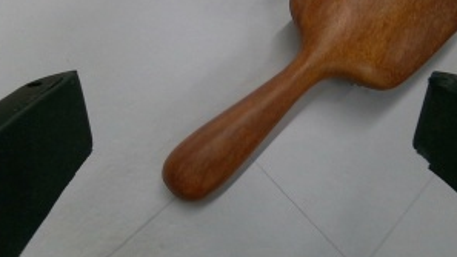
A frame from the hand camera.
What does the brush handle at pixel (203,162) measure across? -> About 2.4 cm, judging by the image.
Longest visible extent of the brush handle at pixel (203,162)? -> My estimate is 9.7 cm.
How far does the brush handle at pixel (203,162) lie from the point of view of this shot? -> Around 16.5 cm.
